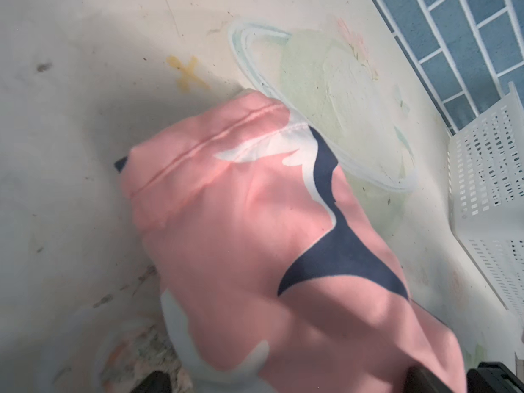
The forward offset of the shorts seen at (266, 248) from the gripper's fingertips along the approach axis is 0.8 cm.
The horizontal and vertical correction to target the shorts seen at (266, 248) is 0.7 cm left and 3.9 cm up.
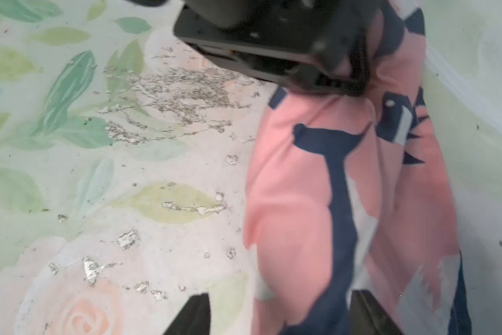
The forward offset of the shorts seen at (301, 206) from the gripper's fingertips along the approach axis is 4.1 cm.
The horizontal and vertical correction to target the shorts seen at (301, 206) is 1.3 cm right and 0.4 cm up.
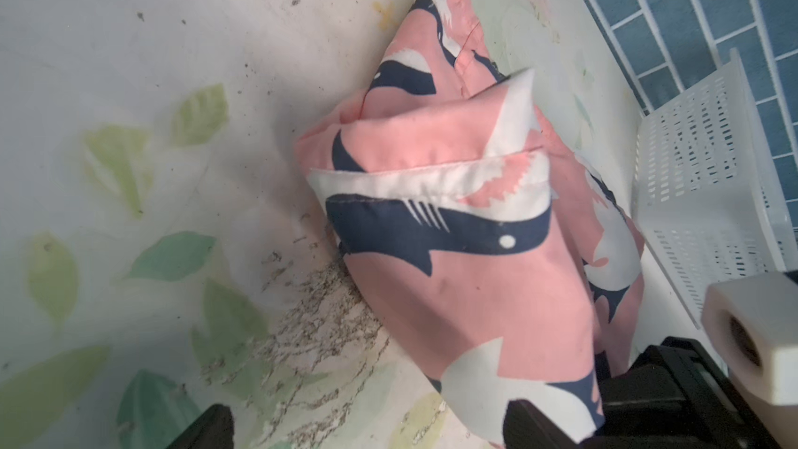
The forward offset of the basket seen at (709, 180) from the gripper's fingertips along the approach axis is 25.1 cm.
The horizontal and vertical correction to target the shorts seen at (456, 268) is 2.9 cm right and 2.7 cm up.
